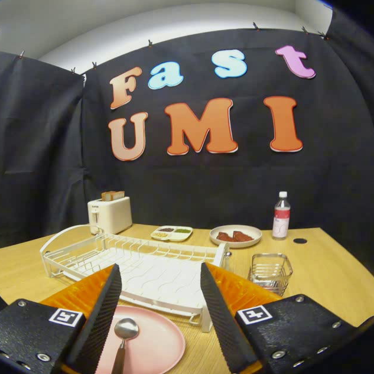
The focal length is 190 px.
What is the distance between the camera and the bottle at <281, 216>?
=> Around 62.3cm.
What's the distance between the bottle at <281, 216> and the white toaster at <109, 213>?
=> Around 64.1cm.
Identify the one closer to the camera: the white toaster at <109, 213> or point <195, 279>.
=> Point <195, 279>.
